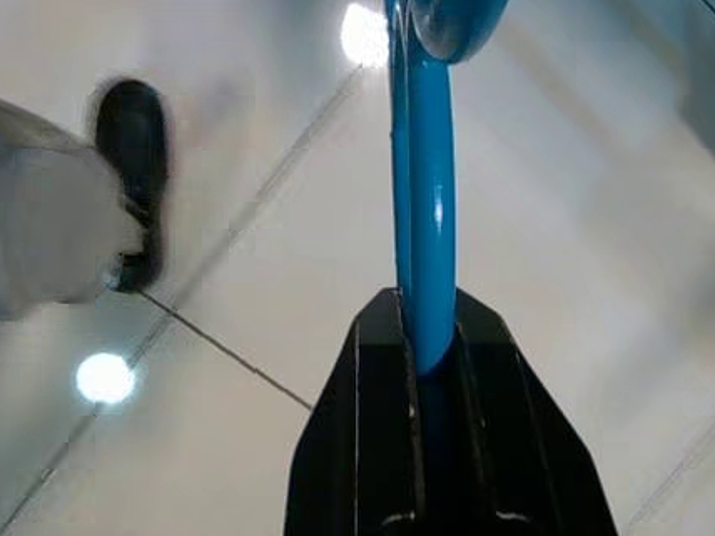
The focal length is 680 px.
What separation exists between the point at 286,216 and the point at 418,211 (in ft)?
1.89

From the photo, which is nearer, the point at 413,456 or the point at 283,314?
the point at 413,456

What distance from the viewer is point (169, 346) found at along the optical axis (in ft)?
2.20

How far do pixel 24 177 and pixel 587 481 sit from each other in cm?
26.3

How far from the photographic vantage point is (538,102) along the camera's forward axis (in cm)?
66.1

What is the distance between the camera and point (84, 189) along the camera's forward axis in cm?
32.6

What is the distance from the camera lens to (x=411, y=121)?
82 mm

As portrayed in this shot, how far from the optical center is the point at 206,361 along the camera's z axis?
0.68m

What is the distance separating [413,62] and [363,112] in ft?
1.92

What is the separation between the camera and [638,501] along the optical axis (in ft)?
2.58

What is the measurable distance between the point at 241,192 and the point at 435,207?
57.5 centimetres

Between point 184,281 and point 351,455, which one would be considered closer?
point 351,455

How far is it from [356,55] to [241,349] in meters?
0.31

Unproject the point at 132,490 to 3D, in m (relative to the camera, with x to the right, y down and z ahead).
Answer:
(-0.222, 0.219, 0.683)

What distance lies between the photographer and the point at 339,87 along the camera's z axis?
2.095ft

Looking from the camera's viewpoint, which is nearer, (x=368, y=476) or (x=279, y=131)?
(x=368, y=476)

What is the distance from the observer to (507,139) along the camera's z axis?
2.187 ft

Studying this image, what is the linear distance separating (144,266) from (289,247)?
135 millimetres

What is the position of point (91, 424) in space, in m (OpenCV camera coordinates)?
(-0.259, 0.152, 0.666)

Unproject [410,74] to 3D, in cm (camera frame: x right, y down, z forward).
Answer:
(0.7, -2.4, 8.2)

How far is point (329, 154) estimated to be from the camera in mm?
652
